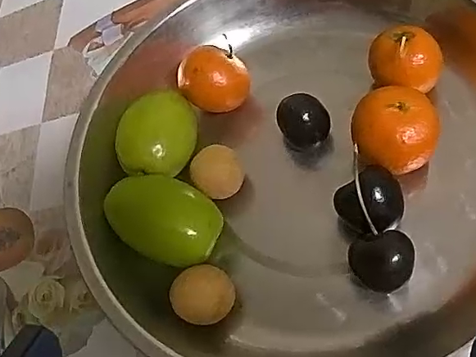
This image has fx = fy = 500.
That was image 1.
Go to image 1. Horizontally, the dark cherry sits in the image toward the right.
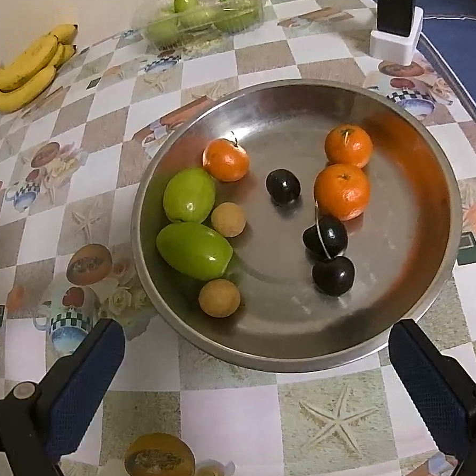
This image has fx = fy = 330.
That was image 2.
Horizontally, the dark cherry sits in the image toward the right.
